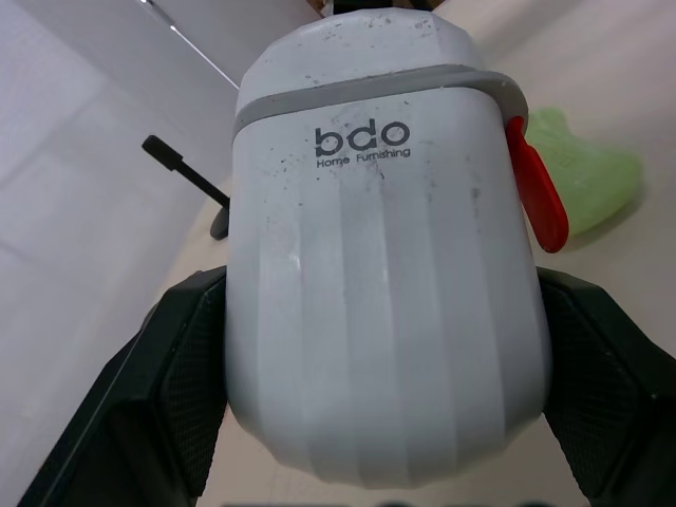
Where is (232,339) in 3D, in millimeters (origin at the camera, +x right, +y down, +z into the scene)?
(-20, 16, 76)

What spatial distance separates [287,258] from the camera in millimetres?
75

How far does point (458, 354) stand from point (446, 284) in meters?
0.011

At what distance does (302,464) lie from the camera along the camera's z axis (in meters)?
0.070

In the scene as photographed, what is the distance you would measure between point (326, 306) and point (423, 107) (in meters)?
0.044

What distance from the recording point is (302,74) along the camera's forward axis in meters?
0.094

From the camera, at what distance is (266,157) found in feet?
0.284

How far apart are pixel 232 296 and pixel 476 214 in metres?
0.047

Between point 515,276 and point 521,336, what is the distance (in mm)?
10

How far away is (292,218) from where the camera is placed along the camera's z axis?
0.078 meters

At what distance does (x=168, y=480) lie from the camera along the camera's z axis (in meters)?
0.063

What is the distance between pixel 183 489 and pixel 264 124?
0.071 meters

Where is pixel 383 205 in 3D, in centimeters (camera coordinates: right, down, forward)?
(0.8, -0.9, 7.4)

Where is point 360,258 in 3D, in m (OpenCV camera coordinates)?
(0.004, 0.001, 0.071)

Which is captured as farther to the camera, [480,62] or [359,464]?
[480,62]

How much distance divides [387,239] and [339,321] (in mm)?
16

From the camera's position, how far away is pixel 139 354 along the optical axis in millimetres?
62

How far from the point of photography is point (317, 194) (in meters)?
0.079

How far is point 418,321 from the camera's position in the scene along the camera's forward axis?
6.6 centimetres

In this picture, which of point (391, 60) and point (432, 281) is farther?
point (391, 60)

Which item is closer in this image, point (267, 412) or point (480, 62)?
point (267, 412)
